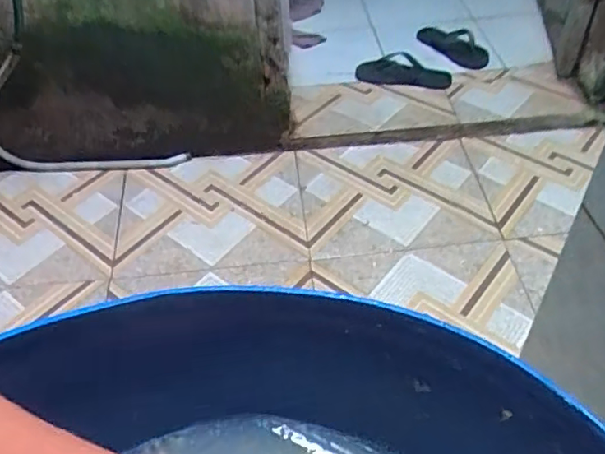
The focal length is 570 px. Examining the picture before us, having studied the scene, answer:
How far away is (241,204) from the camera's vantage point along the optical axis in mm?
1269

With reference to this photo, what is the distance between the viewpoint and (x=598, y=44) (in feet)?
4.38

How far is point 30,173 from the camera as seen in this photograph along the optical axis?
4.558 feet

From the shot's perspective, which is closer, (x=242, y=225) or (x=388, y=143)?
(x=242, y=225)

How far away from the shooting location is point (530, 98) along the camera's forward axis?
1434 millimetres

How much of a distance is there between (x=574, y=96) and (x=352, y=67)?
58.8cm

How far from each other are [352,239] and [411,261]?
0.13 metres

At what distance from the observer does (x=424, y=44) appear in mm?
1729

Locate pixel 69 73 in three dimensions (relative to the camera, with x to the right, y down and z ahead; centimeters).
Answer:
(-48.7, -32.0, 119.6)

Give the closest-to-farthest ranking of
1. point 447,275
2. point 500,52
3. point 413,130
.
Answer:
point 447,275, point 413,130, point 500,52

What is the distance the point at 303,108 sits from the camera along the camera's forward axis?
4.745ft

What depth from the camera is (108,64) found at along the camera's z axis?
3.924 feet

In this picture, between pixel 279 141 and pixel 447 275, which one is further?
pixel 279 141

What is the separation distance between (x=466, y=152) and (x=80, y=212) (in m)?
0.89

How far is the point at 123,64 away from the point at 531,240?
0.92 metres

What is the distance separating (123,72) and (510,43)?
114.1cm

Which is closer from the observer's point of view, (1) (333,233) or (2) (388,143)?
(1) (333,233)

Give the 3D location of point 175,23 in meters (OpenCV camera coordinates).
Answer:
(-0.254, -0.407, 1.147)

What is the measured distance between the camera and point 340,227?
122.4cm

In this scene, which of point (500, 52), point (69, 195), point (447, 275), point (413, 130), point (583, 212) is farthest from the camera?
point (500, 52)

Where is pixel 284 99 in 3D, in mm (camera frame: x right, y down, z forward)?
(-40, -288, 1292)

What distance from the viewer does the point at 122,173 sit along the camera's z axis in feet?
4.45

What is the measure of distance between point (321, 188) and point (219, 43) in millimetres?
383
